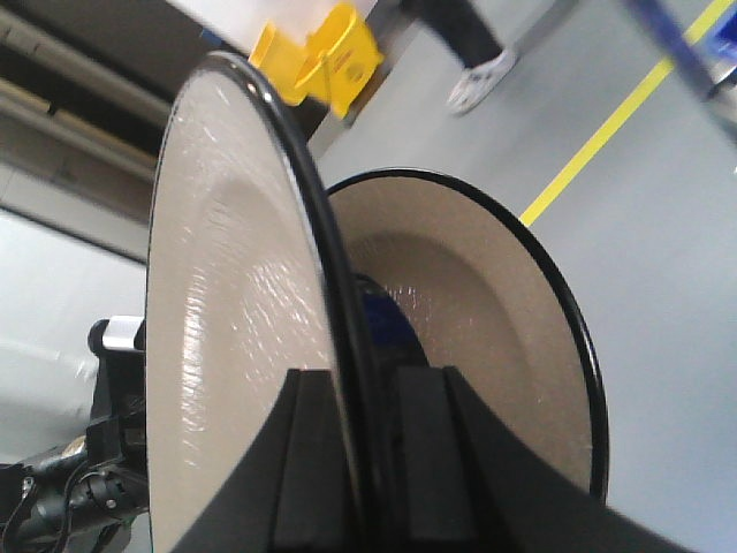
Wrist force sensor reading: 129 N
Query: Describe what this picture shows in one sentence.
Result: Two pale, translucent round discs with black rims fill the foreground above a grey floor with a yellow line, with a yellow object and a person's shoe blurred in the background.
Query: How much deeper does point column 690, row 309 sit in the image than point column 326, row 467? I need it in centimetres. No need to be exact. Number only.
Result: 115
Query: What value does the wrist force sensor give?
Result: 129 N
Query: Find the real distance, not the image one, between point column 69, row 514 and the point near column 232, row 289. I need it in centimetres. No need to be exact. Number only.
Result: 29
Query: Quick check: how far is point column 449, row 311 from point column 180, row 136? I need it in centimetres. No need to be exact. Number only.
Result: 12
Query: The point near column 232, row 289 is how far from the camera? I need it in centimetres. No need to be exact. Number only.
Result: 21
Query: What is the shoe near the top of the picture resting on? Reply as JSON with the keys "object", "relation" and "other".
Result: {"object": "shoe", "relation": "on", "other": "grey floor"}
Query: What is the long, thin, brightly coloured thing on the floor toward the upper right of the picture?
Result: It is a yellow line on the floor.
